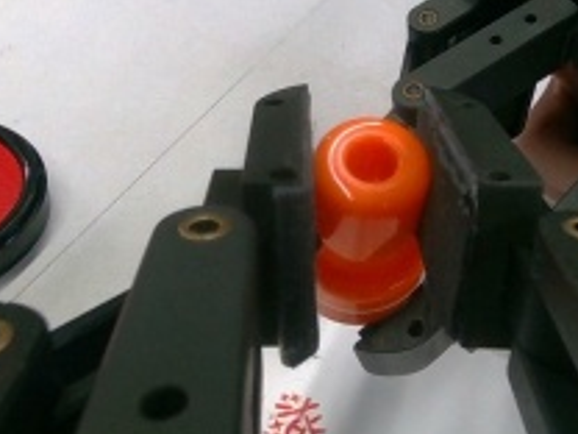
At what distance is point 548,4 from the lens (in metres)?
0.14

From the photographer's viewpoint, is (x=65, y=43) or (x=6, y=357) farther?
(x=65, y=43)

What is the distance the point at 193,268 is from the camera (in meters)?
0.07

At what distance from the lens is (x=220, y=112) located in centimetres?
25.1

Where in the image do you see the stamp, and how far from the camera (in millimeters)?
(370, 210), 91 millimeters

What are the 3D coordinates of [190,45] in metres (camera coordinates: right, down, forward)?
(-0.045, -0.078, 0.276)

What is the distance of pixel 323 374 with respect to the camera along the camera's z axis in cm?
18.1

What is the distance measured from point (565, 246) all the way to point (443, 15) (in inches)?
3.57

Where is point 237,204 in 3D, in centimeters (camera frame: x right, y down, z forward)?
(-0.7, -0.2, 8.2)

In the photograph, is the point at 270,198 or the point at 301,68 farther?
the point at 301,68

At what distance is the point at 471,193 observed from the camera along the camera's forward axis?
3.03 inches

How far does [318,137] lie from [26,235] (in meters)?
0.12

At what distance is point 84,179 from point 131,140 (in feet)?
0.08

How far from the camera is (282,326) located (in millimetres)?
83

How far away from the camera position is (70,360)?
0.232 feet

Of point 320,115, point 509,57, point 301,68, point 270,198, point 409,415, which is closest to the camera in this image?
point 270,198

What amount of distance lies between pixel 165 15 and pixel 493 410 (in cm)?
22.5

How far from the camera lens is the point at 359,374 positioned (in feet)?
0.60
